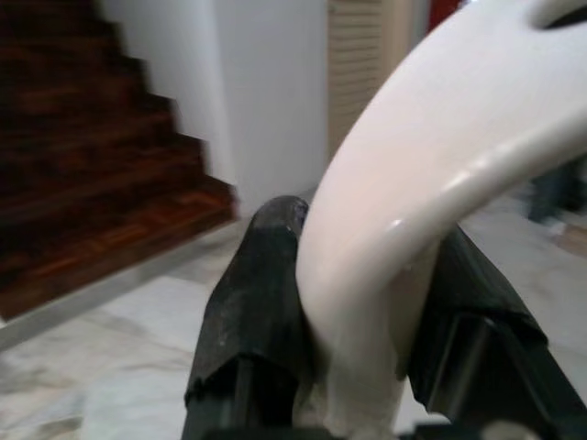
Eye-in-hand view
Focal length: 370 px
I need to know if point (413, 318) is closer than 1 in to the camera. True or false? False.
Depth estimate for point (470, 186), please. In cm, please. 6 cm.
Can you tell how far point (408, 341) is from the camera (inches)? 3 in.
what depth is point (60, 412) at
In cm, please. 84 cm.
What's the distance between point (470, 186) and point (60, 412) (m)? 1.06 m.
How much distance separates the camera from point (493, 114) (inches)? 2 in.
